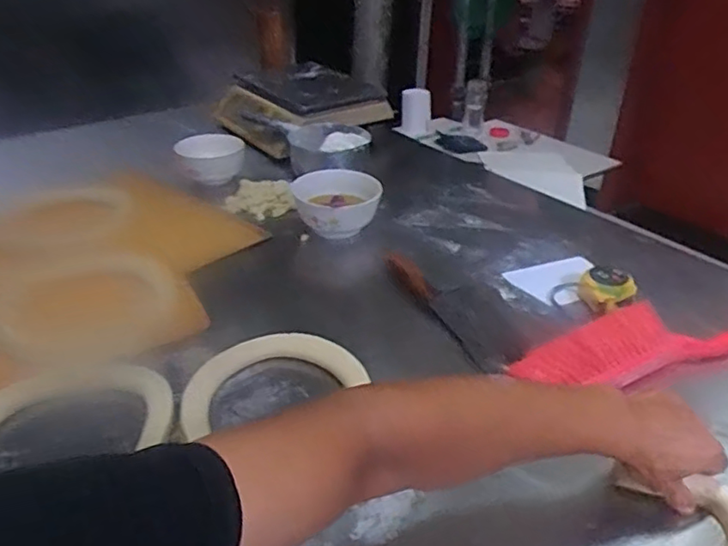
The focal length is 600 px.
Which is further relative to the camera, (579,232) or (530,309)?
(579,232)

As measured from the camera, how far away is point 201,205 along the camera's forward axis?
1.177m

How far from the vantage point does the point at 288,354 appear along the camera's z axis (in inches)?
30.18

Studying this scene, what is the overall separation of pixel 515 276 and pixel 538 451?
0.526m

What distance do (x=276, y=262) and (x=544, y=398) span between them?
0.666 metres

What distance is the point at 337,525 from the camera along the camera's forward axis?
568mm

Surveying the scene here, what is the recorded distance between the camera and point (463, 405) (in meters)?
0.442

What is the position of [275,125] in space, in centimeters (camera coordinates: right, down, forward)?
(-20.0, -33.1, 136.0)

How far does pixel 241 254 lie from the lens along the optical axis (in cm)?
106.7

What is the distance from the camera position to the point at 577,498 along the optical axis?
61.3 centimetres

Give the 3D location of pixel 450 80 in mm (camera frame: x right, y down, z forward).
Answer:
(358, -801, 2509)

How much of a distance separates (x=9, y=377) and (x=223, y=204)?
550 millimetres

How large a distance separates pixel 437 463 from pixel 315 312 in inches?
23.58

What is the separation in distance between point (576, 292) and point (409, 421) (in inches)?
22.70

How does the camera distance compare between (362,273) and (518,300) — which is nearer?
(518,300)

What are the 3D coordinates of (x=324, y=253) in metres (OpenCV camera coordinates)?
(-0.067, -0.033, 1.042)

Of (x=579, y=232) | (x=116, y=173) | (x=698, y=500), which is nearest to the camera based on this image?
(x=698, y=500)

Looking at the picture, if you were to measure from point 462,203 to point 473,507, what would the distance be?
0.730m

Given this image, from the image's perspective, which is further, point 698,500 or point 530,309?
point 530,309

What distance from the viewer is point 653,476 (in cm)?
53.3

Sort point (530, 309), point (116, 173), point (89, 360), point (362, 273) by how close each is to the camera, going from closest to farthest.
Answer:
point (89, 360)
point (530, 309)
point (362, 273)
point (116, 173)

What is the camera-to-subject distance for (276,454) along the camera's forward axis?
35.5 centimetres

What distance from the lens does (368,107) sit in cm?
148.8
